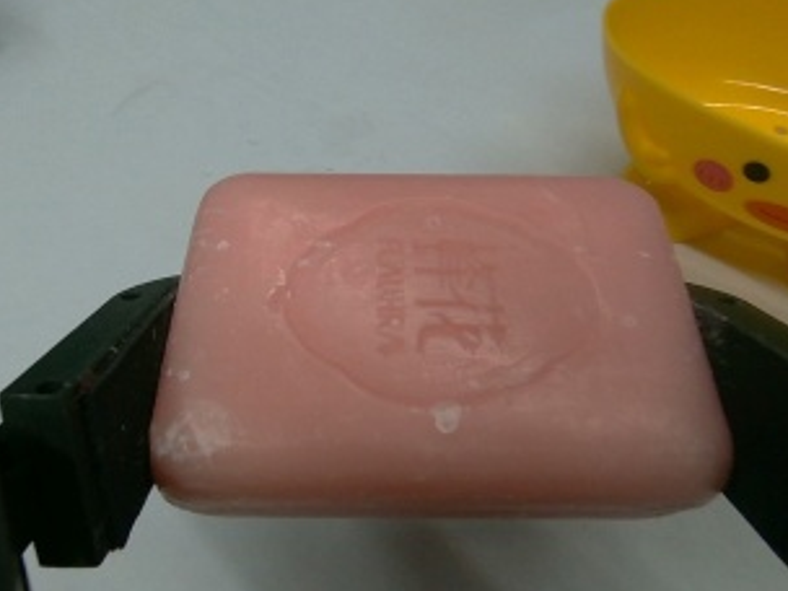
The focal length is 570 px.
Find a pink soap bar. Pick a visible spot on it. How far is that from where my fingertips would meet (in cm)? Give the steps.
Where the fingertips would meet: at (416, 320), depth ≈ 11.2 cm
Pink soap bar: at (436, 359), depth ≈ 7.4 cm
Forward = object depth - fingertip depth = 7.4 - 11.2 = -3.8 cm
Right of the fingertips ≈ 0.0 cm
Down from the fingertips ≈ 0.3 cm
Straight-line distance = √(forward² + right² + down²) = √((-3.8)² + 0.0² + 0.3²) = 3.8 cm
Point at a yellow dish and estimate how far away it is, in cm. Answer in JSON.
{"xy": [763, 68], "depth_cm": 16.5}
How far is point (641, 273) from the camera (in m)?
0.081
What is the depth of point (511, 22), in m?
0.250
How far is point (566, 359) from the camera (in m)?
0.074
